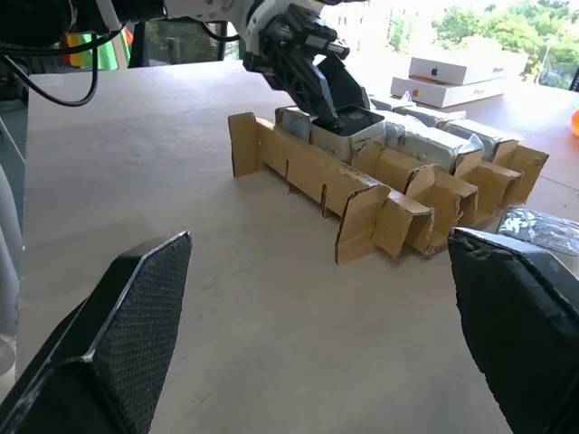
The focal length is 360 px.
Q1. Give the range difference of the spot at pixel [43, 192] relative to the spot at pixel [499, 268]. Use millimeters. Format: JSON
A1. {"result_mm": 205}

Q2. Estimate the distance between the camera and the spot at pixel [412, 72]. Use millimeters. Format: JSON
A2. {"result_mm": 518}

Q3. Estimate the camera's range to the spot at pixel [186, 224]. Use millimeters. Format: JSON
A3. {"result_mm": 245}

Q4. From the camera's point of view, which is nearer: the spot at pixel [499, 91] or the spot at pixel [399, 120]? Format: JSON
A4. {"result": "spot at pixel [399, 120]"}

Q5. Find the distance between the spot at pixel [186, 224] and the spot at pixel [43, 192]. Use millimeters. Format: JSON
A5. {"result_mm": 130}

Q6. How far off is the spot at pixel [363, 101] from whoever took this picture (millimeters)? Format: JSON
A6. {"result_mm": 289}

Q7. Now find how far the spot at pixel [499, 268] is from the spot at pixel [412, 72]. Use millimeters. Format: JSON
A7. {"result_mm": 514}

